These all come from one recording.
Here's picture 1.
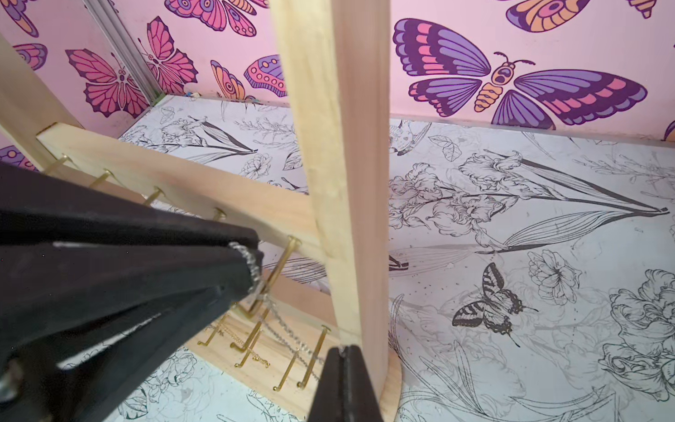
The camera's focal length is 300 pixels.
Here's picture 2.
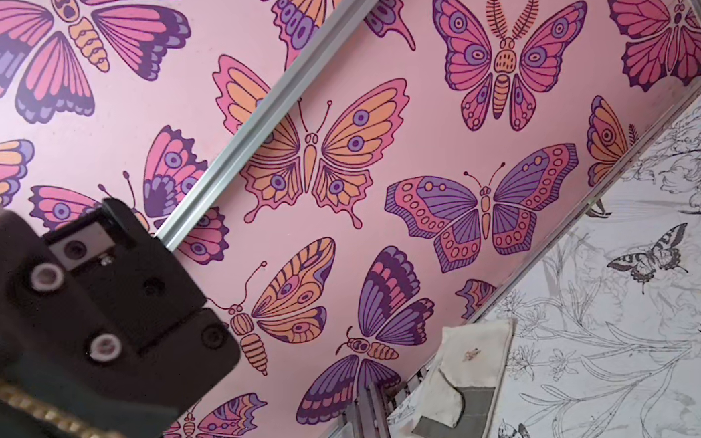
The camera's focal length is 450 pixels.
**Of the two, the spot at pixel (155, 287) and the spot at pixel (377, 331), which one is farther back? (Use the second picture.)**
The spot at pixel (377, 331)

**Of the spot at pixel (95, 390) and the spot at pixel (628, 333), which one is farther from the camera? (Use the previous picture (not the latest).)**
The spot at pixel (628, 333)

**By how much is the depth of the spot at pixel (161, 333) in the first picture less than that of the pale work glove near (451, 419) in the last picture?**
44.7 centimetres

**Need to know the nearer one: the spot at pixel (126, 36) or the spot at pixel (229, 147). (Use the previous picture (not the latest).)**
The spot at pixel (229, 147)

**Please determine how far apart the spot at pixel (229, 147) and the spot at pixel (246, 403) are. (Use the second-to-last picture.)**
41.3 centimetres

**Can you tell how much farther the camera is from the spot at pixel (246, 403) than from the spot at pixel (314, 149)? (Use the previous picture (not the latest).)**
25.7 centimetres

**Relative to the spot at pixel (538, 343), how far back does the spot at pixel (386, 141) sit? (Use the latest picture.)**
11.2 centimetres

